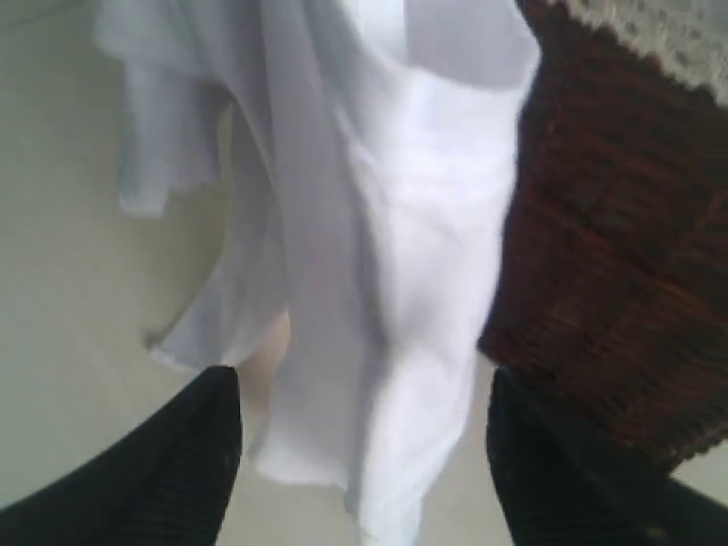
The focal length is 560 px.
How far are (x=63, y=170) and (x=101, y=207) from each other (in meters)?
0.069

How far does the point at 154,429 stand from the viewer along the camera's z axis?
0.089 meters

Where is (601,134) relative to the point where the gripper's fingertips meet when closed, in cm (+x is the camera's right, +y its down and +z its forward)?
(10.5, -8.5, 13.1)

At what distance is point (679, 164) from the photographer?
228mm

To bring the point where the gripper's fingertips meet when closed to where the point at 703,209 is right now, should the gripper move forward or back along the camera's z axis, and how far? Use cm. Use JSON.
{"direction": "forward", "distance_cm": 10.7}

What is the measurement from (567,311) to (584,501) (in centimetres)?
26.7

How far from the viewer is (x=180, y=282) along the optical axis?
514 mm

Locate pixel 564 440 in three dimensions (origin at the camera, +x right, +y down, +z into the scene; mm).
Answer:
(31, 29, 86)

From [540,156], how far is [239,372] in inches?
10.82

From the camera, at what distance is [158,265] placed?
0.523 meters

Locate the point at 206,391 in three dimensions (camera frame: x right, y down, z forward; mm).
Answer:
(-28, 25, 101)

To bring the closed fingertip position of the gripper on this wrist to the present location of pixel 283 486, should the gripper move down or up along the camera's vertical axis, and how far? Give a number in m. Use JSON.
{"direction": "down", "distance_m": 0.129}

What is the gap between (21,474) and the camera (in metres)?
0.418

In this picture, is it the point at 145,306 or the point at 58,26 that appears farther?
the point at 58,26

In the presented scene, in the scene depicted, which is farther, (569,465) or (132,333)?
(132,333)

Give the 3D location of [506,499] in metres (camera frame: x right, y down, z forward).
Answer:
(0.028, 0.048, 0.108)

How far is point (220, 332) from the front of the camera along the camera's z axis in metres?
0.467

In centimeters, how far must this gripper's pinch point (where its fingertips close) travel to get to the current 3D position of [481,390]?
38.1

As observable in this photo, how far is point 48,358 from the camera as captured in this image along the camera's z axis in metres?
0.470

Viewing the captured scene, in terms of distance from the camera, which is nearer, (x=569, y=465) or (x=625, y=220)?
(x=569, y=465)

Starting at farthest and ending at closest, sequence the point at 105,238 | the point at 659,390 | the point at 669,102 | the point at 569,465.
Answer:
the point at 105,238 > the point at 659,390 > the point at 669,102 > the point at 569,465

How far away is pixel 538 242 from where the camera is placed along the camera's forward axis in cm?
31.7

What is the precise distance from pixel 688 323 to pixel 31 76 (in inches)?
27.72

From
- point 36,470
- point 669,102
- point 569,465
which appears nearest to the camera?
point 569,465

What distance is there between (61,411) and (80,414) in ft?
0.049

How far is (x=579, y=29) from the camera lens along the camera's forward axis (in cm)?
23.6

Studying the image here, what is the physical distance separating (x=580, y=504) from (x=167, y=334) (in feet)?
1.477
